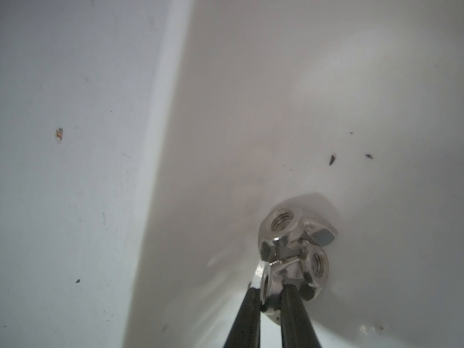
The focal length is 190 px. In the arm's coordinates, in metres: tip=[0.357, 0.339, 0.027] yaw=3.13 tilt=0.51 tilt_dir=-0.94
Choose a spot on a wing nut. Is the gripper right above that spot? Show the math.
Wing nut: pixel (292, 268)
Where the gripper would land: (267, 276)
Error right in the picture ≈ 0.014 m
Error up in the picture ≈ 0.010 m
Picture right, in the arm's axes = (cos(yaw), sin(yaw)) = (cos(3.13), sin(3.13)) = (-1.000, 0.012)
Picture up, in the arm's axes = (-sin(yaw), cos(yaw)) = (-0.012, -1.000)
Move = error right × picture right + error up × picture up = 0.014 × (-1.000, 0.012) + 0.010 × (-0.012, -1.000) = (-0.014, -0.010) m
Target = tip + move = (0.357, 0.339) + (-0.014, -0.010) = (0.343, 0.329) m
Distance to move = √((-0.014)² + (-0.010)²) = 0.017 m
Lined up (within 0.02 m)? 0.017 < 0.02, so yes
